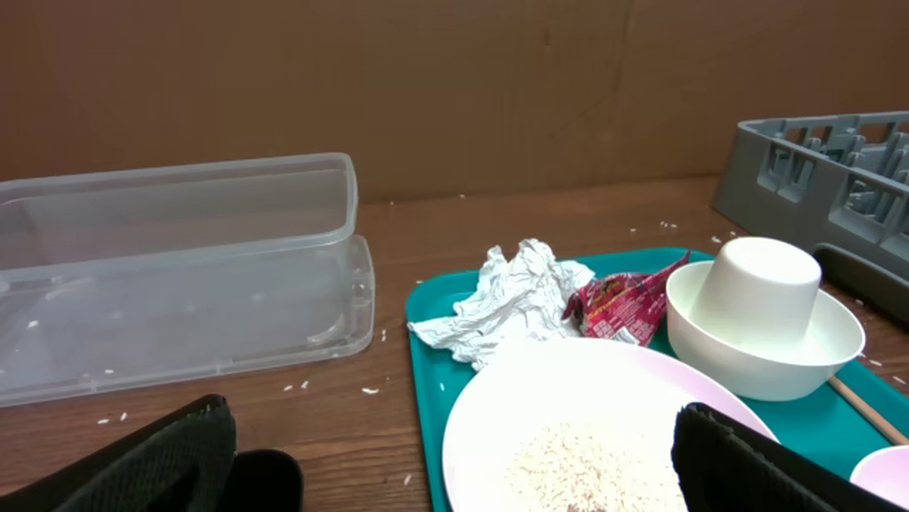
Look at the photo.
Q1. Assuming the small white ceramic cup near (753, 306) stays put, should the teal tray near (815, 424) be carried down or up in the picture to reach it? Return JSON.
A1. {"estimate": "up"}

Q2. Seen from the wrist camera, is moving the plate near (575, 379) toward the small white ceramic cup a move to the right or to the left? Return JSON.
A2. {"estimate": "right"}

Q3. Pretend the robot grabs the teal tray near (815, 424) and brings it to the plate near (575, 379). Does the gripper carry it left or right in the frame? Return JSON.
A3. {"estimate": "left"}

